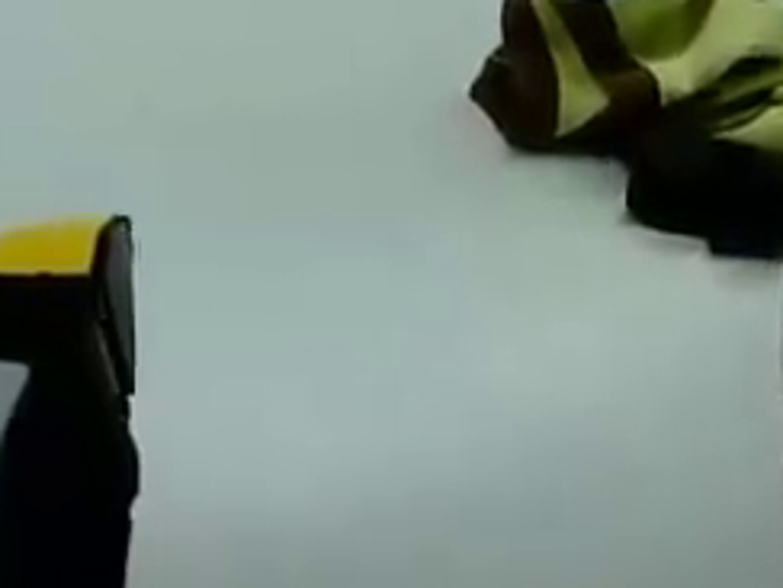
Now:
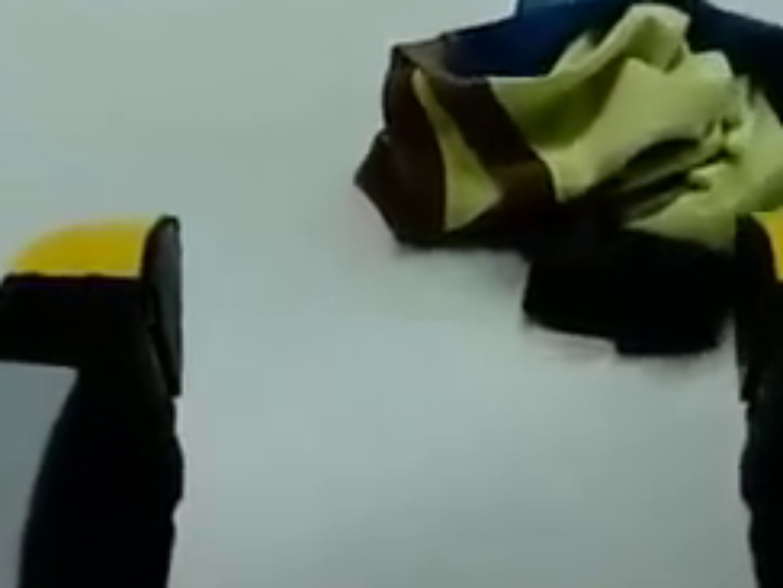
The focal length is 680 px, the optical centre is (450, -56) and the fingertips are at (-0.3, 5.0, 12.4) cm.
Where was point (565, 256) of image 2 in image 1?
[664, 165]
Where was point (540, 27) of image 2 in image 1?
out of view
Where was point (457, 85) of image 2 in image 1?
out of view
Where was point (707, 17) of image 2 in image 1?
out of view
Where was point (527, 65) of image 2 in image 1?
out of view
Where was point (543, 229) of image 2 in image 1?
[648, 132]
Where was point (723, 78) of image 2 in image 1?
out of view
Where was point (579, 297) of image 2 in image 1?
[676, 203]
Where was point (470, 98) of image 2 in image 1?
[586, 11]
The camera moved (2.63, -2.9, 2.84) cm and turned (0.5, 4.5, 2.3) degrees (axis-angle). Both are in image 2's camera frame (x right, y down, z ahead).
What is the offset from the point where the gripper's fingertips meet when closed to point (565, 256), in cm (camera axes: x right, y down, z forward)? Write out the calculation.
In image 1: (664, 165)
Lens distortion: too large to triangulate
Estimated depth ≈ 23.1 cm
Right of the camera ≈ 4.3 cm
Down from the camera ≈ 11.6 cm
Offset = (right, down, depth) - fingertips = (4.3, 11.6, 23.1) - (-0.3, 5.0, 12.4) = (4.6, 6.6, 10.7) cm
Between the fingers? no
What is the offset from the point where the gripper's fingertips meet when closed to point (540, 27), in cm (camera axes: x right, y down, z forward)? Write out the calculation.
In image 1: out of view, so can't triangulate
Estimated depth ≈ 28.0 cm
Right of the camera = (x - centre x) * depth / focal length = (540 - 450) * 28.0 / 680 = 3.7 cm
Down from the camera = (y - centre y) * depth / focal length = (27 - (-56)) * 28.0 / 680 = 3.4 cm
Offset = (right, down, depth) - fingertips = (3.7, 3.4, 28.0) - (-0.3, 5.0, 12.4) = (4.0, -1.6, 15.6) cm
Between the fingers? no
